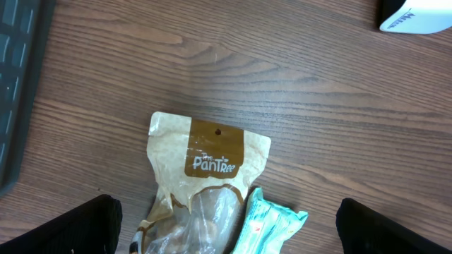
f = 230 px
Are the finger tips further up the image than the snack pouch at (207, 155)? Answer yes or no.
No.
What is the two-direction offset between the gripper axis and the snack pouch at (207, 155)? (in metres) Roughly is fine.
To center the snack pouch at (207, 155) on the tool axis, the gripper moves 0.02 metres to the left and 0.07 metres down.
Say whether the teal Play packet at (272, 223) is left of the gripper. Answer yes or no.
No.
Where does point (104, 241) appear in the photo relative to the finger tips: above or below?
In the photo, point (104, 241) is below the finger tips.
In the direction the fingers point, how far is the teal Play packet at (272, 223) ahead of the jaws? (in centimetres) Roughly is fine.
Approximately 13 centimetres.
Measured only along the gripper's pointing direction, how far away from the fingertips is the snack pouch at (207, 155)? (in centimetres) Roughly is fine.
It's 14 centimetres.
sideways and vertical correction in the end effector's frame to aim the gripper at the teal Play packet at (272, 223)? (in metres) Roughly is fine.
It's 0.06 metres to the right and 0.15 metres down.
